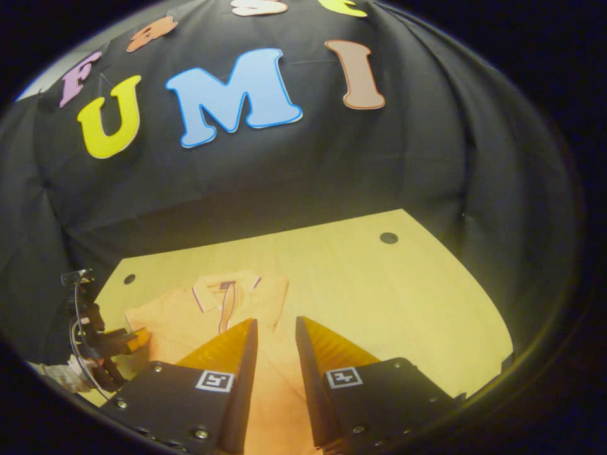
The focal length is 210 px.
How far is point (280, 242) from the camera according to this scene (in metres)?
0.597

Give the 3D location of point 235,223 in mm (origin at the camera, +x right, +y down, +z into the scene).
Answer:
(-210, -15, 604)

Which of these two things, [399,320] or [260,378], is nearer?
[260,378]

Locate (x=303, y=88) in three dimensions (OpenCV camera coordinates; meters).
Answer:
(0.018, -0.433, 0.433)

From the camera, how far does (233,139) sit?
0.478 meters

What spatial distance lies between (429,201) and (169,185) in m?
0.880

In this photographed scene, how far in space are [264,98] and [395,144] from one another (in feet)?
1.369

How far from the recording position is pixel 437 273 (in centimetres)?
39.9

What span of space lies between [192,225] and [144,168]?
273mm

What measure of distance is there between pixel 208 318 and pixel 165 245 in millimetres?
410

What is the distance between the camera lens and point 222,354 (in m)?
0.087

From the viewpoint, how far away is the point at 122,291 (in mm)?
406

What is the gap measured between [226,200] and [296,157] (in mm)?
245

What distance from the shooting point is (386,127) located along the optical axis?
0.520 metres

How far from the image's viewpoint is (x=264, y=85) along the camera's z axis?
1.357 feet

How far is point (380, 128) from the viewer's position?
52.1 centimetres

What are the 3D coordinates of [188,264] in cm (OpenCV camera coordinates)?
(-34.5, 12.7, 53.1)

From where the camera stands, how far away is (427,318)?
306 mm

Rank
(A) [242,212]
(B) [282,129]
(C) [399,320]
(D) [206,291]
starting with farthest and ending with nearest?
(A) [242,212], (B) [282,129], (D) [206,291], (C) [399,320]

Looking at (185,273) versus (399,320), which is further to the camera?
(185,273)

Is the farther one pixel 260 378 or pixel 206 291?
pixel 206 291

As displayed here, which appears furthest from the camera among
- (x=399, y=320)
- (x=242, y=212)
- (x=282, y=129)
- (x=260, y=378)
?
(x=242, y=212)

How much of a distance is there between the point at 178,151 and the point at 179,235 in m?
0.317
